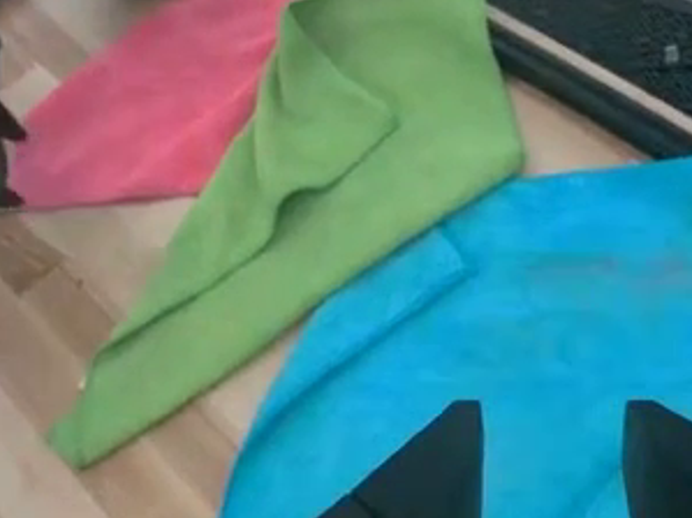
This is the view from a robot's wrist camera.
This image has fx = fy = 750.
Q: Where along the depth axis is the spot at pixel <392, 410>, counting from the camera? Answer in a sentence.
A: It's about 44.5 cm away.
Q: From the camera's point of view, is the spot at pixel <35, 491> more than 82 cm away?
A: No.
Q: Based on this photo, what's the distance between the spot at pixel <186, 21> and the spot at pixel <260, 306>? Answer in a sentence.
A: It comes to 28.3 cm.
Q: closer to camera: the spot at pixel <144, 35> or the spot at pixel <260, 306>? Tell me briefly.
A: Should be the spot at pixel <260, 306>.
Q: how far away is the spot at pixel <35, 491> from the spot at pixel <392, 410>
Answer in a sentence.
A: The distance is about 21.9 cm.
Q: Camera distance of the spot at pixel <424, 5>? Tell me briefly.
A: Somewhere near 58.7 cm.
